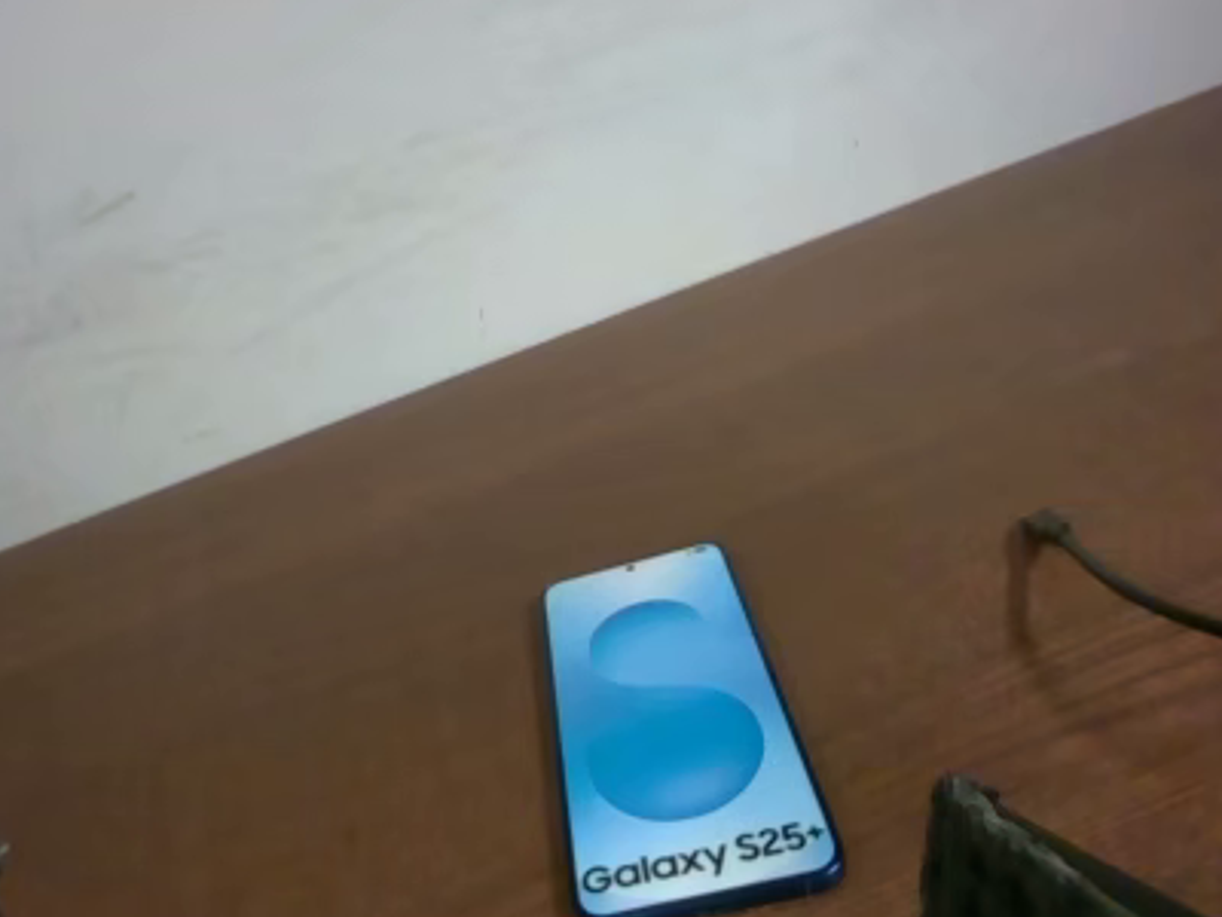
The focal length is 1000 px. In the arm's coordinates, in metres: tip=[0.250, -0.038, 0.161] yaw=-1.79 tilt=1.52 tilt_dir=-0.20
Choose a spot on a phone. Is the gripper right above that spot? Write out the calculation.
Phone: at (698, 817)
Going straight down, the gripper lands: below the image
Gap right in the image ≈ 0.018 m
Gap up in the image ≈ 0.140 m
Image right, in the arm's axes = (cos(yaw), sin(yaw)) = (cos(-1.79), sin(-1.79)) = (-0.217, -0.976)
Image up, in the arm's axes = (-sin(yaw), cos(yaw)) = (0.976, -0.217)
Move = gap right × image right + gap up × image up = 0.018 × (-0.217, -0.976) + 0.140 × (0.976, -0.217) = (0.133, -0.048) m
New position = tip + move = (0.250, -0.038) + (0.133, -0.048) = (0.383, -0.086) m
Length of the move = √(0.133² + (-0.048)²) = 0.141 m
Lined up (within 0.02 m)? 0.141 ≥ 0.02, so no
